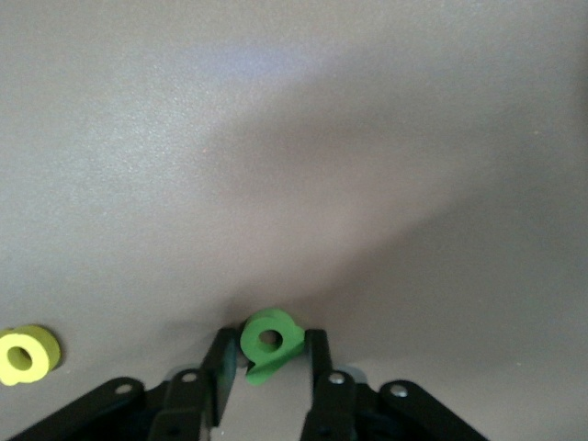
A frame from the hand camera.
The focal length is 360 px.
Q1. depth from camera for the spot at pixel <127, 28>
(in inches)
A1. 5.0

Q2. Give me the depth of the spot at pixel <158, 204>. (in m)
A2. 0.142

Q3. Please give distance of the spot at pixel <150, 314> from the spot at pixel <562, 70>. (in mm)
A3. 188

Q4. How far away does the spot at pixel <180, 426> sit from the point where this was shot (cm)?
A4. 8.9

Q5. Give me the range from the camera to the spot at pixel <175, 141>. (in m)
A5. 0.136

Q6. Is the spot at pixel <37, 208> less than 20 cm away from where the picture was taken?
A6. Yes

